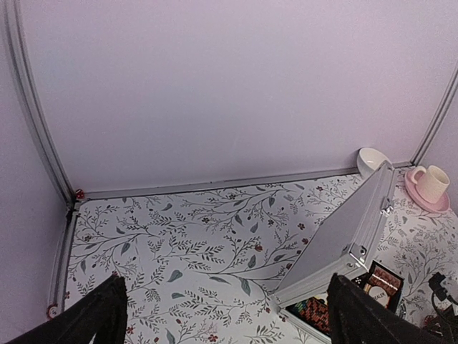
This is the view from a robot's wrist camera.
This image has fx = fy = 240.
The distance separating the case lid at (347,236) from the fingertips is 0.21 m.
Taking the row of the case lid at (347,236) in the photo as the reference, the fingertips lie below it.
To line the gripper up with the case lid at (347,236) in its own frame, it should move 0.14 m to the right and 0.09 m down.
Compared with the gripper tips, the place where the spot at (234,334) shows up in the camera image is lower.
